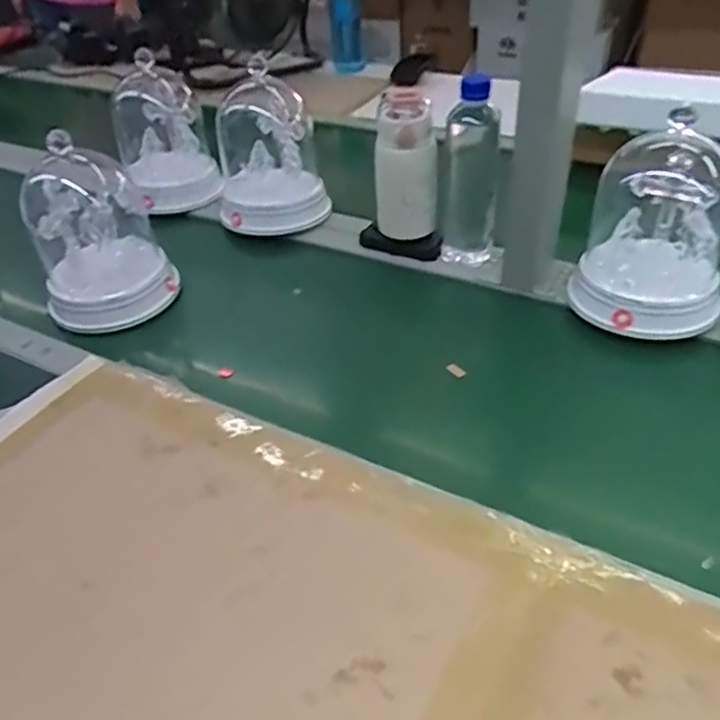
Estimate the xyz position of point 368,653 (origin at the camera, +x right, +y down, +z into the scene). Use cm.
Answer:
(0.6, 19.7, 43.4)

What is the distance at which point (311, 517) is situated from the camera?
0.53 meters

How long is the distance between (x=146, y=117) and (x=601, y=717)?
92.0cm

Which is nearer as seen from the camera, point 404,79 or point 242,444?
point 242,444

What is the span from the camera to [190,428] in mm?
597

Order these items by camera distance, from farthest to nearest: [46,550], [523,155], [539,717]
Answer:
[523,155] > [46,550] > [539,717]

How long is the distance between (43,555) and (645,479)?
2.448 ft

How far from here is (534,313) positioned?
0.81m

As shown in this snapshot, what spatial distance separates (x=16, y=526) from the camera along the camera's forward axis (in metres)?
0.56

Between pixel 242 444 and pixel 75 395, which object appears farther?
pixel 75 395

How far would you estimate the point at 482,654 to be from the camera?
1.411 feet

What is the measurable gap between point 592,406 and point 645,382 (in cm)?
10.1

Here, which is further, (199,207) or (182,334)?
(199,207)

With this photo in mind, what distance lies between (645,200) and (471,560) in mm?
442

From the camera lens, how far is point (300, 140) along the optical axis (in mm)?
875

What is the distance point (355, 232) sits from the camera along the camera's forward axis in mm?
894

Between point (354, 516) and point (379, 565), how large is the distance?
47 mm

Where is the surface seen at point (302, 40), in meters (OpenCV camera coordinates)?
(-0.135, -0.748, 1.517)

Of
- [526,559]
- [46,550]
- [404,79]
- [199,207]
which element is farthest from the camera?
[404,79]

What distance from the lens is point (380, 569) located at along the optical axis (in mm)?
480

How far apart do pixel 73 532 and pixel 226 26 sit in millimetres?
1253

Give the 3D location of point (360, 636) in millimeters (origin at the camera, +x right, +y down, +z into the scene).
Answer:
(0, 189, 444)

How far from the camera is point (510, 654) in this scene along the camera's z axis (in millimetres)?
430
